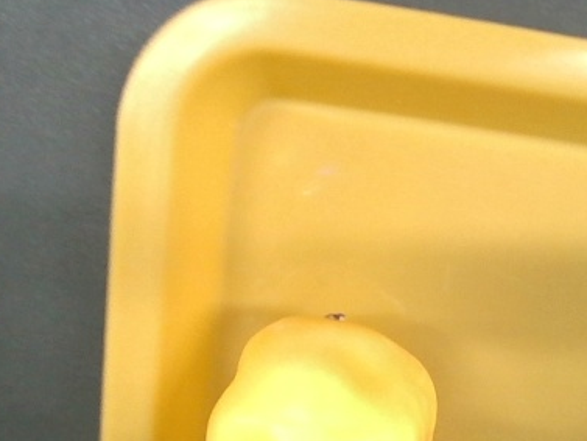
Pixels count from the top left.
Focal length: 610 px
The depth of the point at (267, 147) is 17.8 centimetres.
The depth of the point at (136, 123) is 15.6 centimetres.
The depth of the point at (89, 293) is 19.4 centimetres.
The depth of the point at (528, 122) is 16.9 centimetres.
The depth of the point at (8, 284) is 19.6 centimetres.
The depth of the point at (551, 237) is 17.7 centimetres.
